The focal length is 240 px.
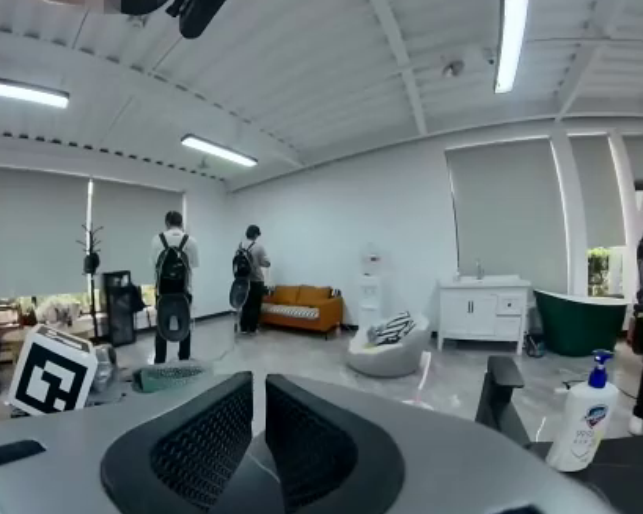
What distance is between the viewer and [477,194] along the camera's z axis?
9.713ft

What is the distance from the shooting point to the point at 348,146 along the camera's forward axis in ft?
11.213

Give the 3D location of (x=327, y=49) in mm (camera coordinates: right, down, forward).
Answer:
(148, -1732, 1674)

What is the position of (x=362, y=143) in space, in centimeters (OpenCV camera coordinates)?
(63.5, -161.2, 332.6)

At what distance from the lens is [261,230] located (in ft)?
14.120

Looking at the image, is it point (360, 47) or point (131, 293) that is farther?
point (131, 293)

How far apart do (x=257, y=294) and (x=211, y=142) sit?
7.029ft

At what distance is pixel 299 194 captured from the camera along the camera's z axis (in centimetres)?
398.6

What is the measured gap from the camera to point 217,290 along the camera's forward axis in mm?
4325

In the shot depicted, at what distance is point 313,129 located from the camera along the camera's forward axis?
9.880ft

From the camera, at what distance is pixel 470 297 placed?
8.210ft

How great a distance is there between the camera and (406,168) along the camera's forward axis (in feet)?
10.797

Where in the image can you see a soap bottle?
(584, 414)

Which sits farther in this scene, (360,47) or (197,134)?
(197,134)

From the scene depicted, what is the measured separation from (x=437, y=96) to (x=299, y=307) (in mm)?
3175

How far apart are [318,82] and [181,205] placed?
125.56 inches

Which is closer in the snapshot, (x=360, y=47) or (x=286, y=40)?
(x=286, y=40)

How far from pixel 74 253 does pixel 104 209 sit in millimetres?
824
